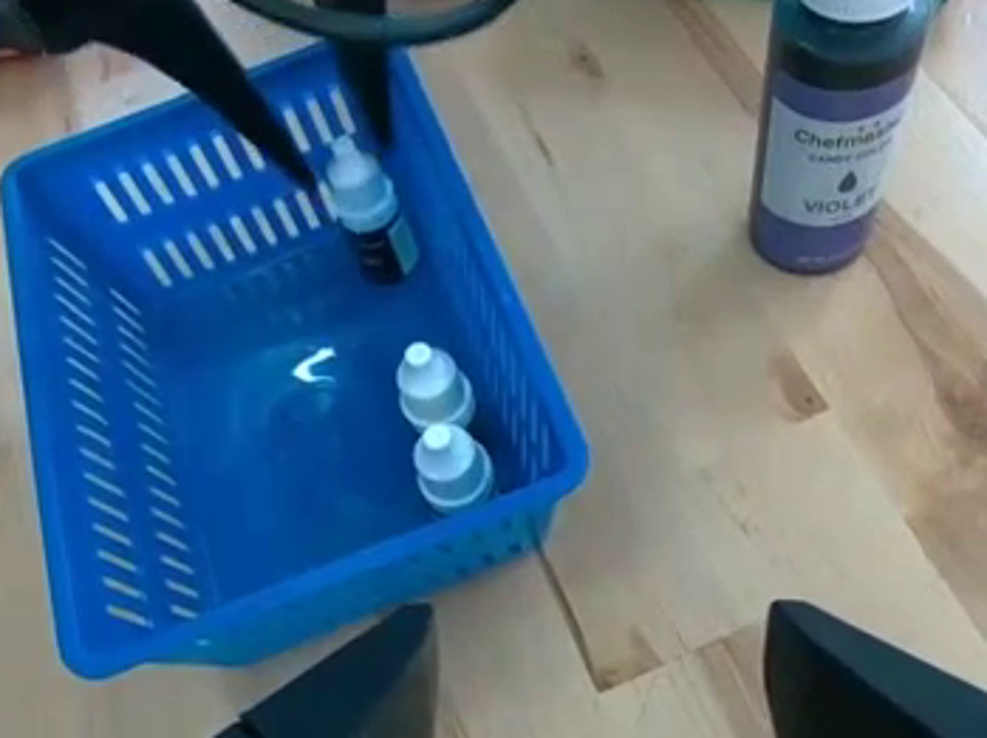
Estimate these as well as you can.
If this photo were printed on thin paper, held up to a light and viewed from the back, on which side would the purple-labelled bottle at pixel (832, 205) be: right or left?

left

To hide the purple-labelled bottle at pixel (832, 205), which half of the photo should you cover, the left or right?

right

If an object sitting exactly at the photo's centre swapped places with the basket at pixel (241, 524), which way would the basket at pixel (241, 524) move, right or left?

right

